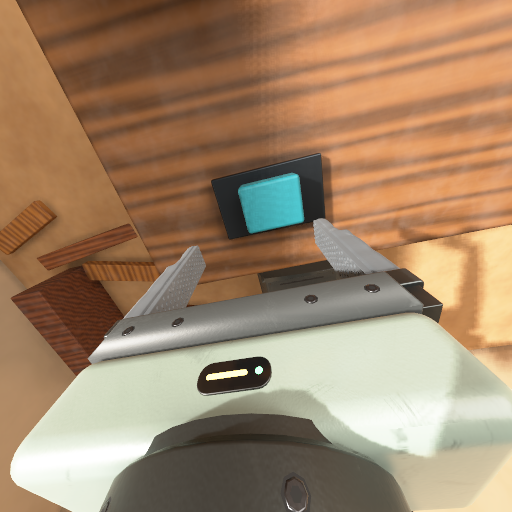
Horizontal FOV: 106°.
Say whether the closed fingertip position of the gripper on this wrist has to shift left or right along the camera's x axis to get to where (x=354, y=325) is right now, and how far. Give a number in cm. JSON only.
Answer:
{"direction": "right", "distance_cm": 2.7}

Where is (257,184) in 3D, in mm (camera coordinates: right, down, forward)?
(2, -113, 302)

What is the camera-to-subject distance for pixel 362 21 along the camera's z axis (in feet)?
0.895

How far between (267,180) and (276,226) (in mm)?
76

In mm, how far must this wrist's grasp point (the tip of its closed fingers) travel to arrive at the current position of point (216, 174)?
241

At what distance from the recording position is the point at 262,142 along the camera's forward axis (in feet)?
1.114

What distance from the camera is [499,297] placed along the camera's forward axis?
1.446 meters

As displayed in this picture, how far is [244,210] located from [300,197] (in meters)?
0.094

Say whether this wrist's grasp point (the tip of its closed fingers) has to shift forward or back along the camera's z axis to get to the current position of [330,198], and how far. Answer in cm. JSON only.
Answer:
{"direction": "forward", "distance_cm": 19.6}

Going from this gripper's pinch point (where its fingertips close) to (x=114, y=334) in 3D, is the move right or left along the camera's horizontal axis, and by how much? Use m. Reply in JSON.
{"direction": "left", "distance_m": 0.056}

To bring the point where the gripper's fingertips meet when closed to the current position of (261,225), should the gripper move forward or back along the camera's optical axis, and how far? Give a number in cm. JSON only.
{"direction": "forward", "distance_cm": 14.4}

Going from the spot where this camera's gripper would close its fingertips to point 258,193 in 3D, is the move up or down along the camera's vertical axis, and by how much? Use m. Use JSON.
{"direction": "up", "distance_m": 0.089}

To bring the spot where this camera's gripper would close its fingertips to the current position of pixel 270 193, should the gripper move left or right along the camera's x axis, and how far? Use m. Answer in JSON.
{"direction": "right", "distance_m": 0.023}

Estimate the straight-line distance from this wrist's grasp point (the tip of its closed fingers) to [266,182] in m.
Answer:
0.156

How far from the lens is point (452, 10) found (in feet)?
0.878

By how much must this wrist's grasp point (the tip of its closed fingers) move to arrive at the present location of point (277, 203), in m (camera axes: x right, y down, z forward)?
(0.035, -0.075, 0.127)

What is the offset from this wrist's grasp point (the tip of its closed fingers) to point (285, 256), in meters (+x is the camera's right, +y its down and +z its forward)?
(0.067, 0.012, 0.253)

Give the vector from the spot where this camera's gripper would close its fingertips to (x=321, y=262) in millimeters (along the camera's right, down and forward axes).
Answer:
(367, 48, 888)

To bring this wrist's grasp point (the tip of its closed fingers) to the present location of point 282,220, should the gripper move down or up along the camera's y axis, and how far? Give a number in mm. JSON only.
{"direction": "up", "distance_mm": 49}

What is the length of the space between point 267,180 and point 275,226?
2.98 inches
